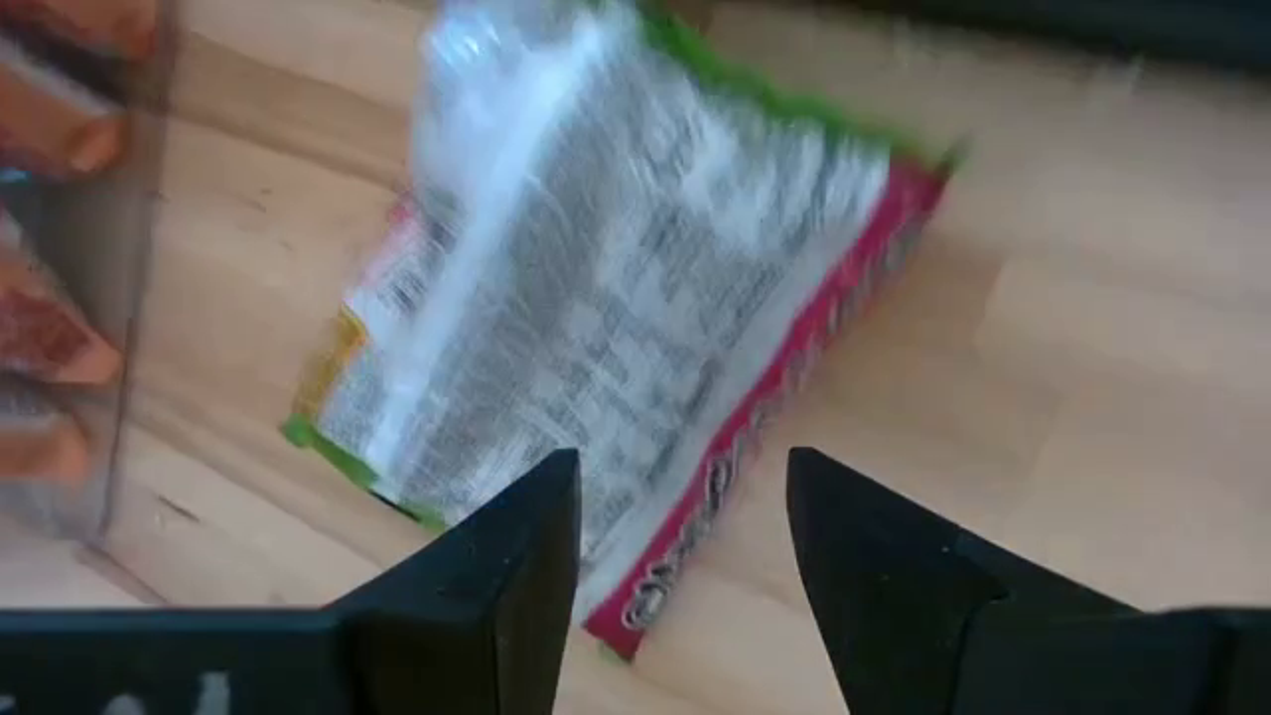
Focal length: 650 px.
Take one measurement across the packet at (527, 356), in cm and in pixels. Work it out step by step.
Physical span ~ 12.2 cm
Opposite edges: (421, 520), (720, 63)
Span in the image = sqrt((720 - 421)**2 + (520 - 63)**2) = 546 px
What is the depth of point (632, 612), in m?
0.16
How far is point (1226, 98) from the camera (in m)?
0.12
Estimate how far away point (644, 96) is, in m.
0.11
